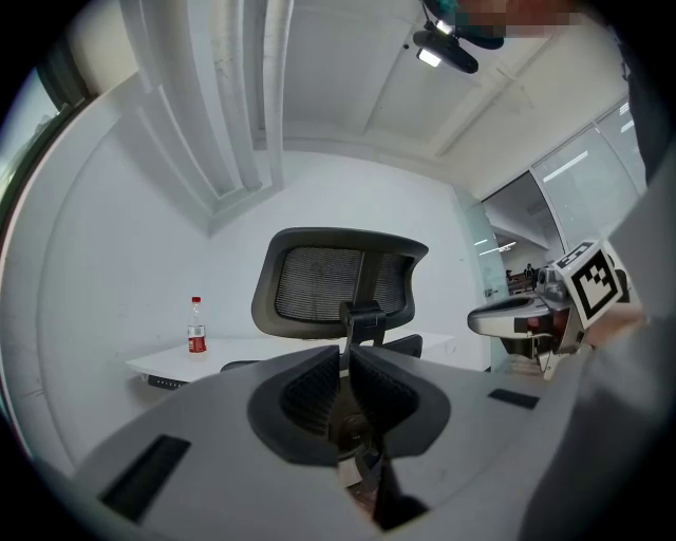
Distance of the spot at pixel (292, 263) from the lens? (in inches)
The camera is 9.3 in from the spot at pixel (292, 263).
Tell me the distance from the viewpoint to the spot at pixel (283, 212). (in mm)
Approximately 1116 mm.
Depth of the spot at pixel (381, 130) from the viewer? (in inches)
About 72.8 in from the camera.
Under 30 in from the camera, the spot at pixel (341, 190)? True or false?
false
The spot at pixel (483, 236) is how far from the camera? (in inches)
Estimated at 66.9 in.
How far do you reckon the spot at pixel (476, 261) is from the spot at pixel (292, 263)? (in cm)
I get 212.0 cm.
